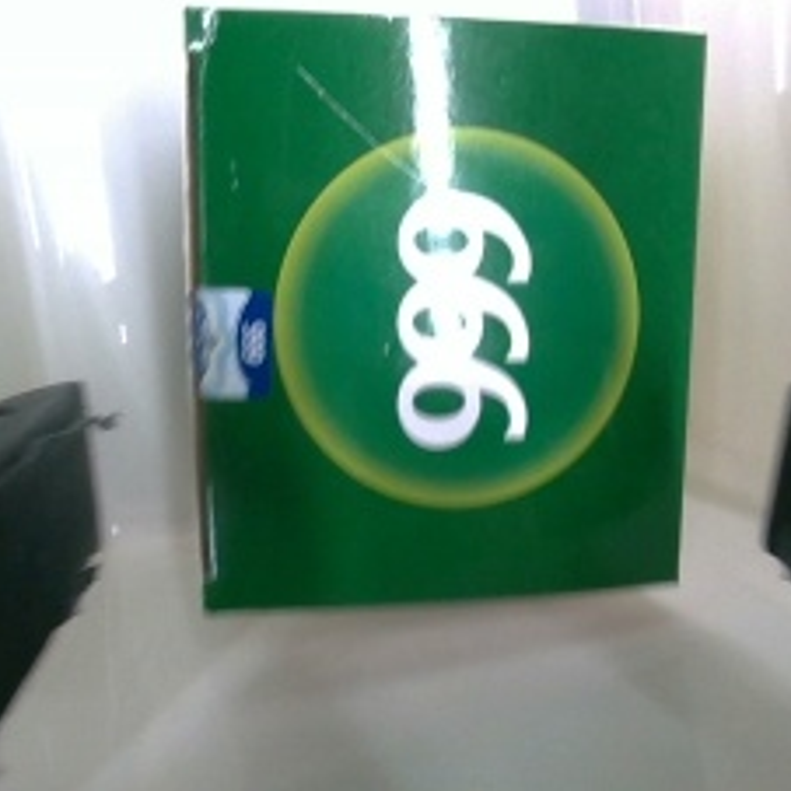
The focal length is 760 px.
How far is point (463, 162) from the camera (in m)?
0.114
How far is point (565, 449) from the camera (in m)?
0.123
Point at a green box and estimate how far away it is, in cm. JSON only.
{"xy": [446, 162], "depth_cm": 11.4}
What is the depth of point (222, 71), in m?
0.108
